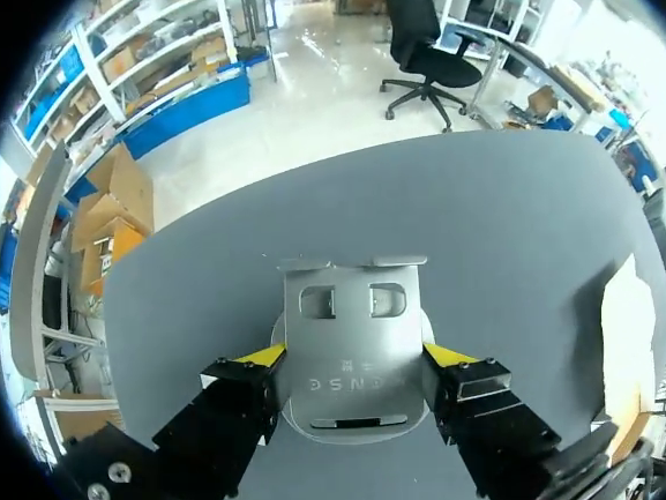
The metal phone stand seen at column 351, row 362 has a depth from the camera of 10 centimeters.
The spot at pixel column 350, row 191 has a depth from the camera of 24 centimeters.
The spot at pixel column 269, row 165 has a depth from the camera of 125 centimeters.
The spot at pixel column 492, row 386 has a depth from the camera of 6 centimeters.
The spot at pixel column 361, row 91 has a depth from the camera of 154 centimeters.
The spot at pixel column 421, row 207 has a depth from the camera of 23 centimeters.
